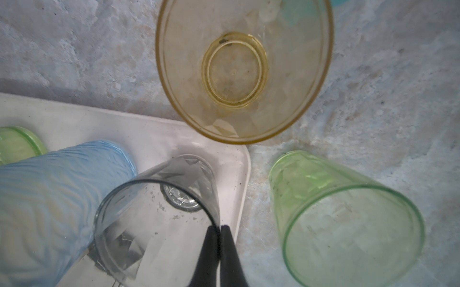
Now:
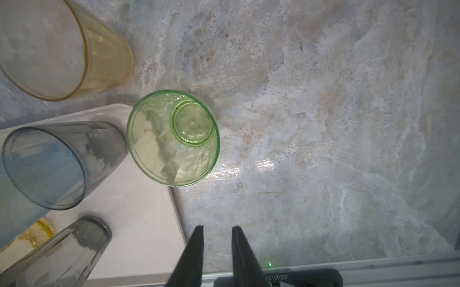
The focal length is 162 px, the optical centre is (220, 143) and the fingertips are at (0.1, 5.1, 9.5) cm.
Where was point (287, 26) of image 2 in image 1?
[451, 120]
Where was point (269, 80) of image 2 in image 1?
[401, 166]
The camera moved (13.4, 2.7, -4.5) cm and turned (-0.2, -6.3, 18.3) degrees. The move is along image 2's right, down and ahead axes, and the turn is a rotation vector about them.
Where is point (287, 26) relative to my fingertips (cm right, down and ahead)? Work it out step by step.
In image 1: (451, 120)
Lens distortion: small
With the camera's turn undone = (451, 120) rotated by (0.2, 6.3, -18.3) degrees = (491, 27)
Shift in x = 491 − 287 = 204 px
Pixels from centre = 491 − 220 = 271 px
Depth = (focal length × move right − pixels from centre × move ahead) ÷ shift = (162 × 13.4 − 271 × (-4.5)) ÷ 204 = (2170.8 − (-1219.5)) ÷ 204 = 3390.3 ÷ 204 = 16.6 cm
Right of the camera ≈ 7.0 cm
Down from the camera ≈ -11.3 cm
Offset = (right, down, depth) − fingertips = (7.0, -11.3, 16.6) − (0.1, 5.1, 9.5) = (6.9, -16.4, 7.1) cm
Would closing now pinch that exact spot? no
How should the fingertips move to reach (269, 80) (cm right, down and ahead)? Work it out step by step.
In image 1: (401, 166)
Lens distortion: small
With the camera's turn undone = (401, 166) rotated by (0.2, 6.3, -18.3) degrees = (444, 99)
Shift in x = 444 − 269 = 175 px
Pixels from centre = 444 − 220 = 224 px
Depth = (focal length × move right − pixels from centre × move ahead) ÷ shift = (162 × 13.4 − 224 × (-4.5)) ÷ 175 = (2170.8 − (-1008)) ÷ 175 = 3178.8 ÷ 175 = 18.2 cm
Right of the camera ≈ 5.6 cm
Down from the camera ≈ -6.7 cm
Offset = (right, down, depth) − fingertips = (5.6, -6.7, 18.2) − (0.1, 5.1, 9.5) = (5.5, -11.8, 8.7) cm
Would closing now pinch that exact spot? no
